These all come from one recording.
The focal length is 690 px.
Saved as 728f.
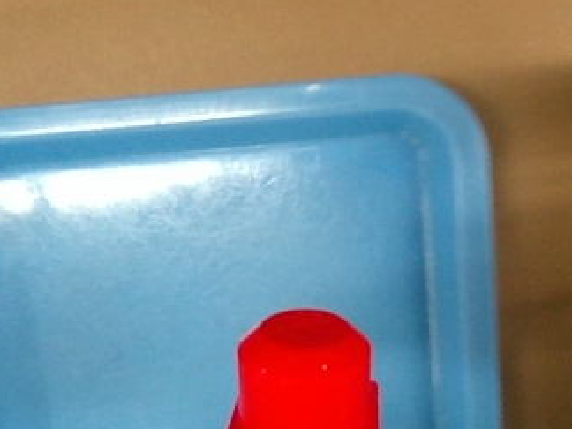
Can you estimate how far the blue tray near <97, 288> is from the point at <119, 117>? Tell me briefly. Looks like 86mm.
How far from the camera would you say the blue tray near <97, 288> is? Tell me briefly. Roughly 322mm.
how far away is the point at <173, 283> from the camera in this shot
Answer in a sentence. Its depth is about 318mm.
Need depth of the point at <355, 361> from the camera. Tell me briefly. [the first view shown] Depth: 130mm.
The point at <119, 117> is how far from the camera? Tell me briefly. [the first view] About 280mm.
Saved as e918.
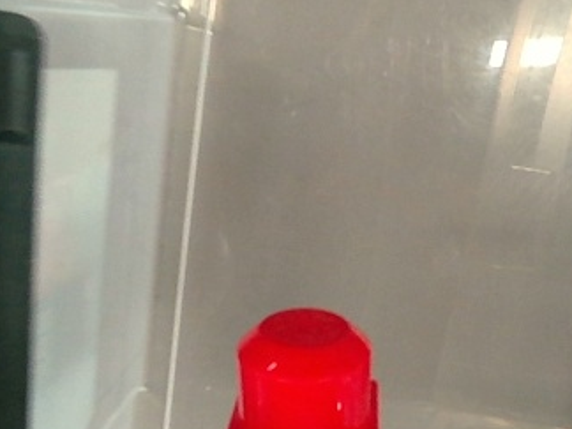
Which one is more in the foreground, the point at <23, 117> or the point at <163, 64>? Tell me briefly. Going with the point at <23, 117>.
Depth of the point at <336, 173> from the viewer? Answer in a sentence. It's about 338mm away.
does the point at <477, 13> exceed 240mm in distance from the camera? Yes
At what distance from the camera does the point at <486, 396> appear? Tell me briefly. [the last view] 361mm from the camera.
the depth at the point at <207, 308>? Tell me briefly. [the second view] Somewhere near 359mm.
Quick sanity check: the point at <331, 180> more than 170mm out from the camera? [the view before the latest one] Yes
